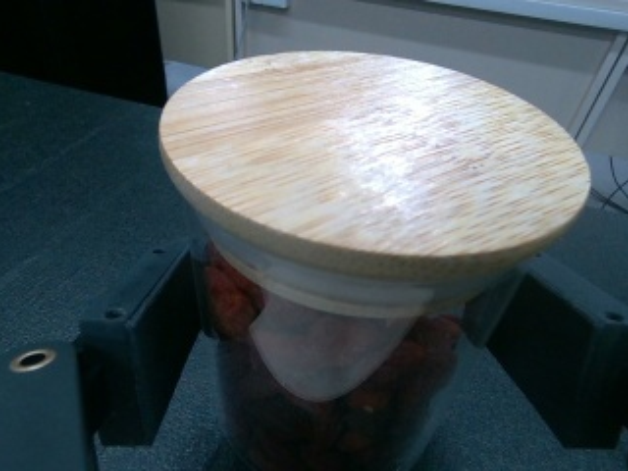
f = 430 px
[request] Which has more distance from the camera: the spot at (605,417) or the spot at (344,28)?
[reply] spot at (344,28)
[request] distance camera the spot at (409,44)
In centimetres, please. Number only.
[reply] 137
[request] Is the spot at (446,48) nearer than 200 cm to the camera or not? True or false?
[reply] True.
[request] Camera distance of the spot at (558,26) in centimetres? Number only.
[reply] 122
[request] Quick one: depth of the spot at (574,30) in centimetres? Number only.
[reply] 121
